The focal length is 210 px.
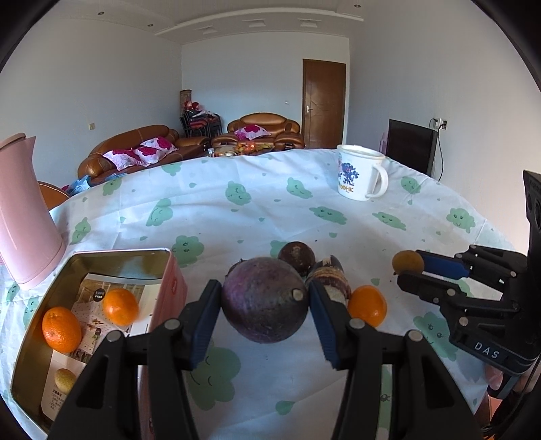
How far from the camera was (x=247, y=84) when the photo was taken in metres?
3.413

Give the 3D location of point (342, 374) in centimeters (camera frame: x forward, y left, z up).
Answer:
(12.2, -5.9, -10.9)

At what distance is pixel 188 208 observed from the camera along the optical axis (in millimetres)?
331

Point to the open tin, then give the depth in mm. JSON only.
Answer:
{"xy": [118, 261], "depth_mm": 180}

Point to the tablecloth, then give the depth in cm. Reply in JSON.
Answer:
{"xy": [304, 217], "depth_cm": 31.4}

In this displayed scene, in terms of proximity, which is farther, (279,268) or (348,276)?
(348,276)

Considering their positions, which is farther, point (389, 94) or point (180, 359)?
point (389, 94)

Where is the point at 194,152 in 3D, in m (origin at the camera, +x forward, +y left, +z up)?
(2.813, 1.051, 1.187)

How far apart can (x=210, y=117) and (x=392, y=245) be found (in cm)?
419.6

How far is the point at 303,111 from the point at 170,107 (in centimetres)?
268.6

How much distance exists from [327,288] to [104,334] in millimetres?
211

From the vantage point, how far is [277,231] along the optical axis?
0.929ft

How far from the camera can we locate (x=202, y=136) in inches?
139.79

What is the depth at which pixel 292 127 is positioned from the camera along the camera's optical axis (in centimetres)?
340.9

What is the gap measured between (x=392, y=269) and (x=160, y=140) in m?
3.187

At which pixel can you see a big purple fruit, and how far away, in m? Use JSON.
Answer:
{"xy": [263, 300], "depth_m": 0.096}

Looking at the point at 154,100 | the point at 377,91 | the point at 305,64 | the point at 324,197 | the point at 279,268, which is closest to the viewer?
the point at 279,268

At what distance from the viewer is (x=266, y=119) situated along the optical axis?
3.399 metres

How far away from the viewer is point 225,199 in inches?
14.47

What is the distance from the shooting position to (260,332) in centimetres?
9.5
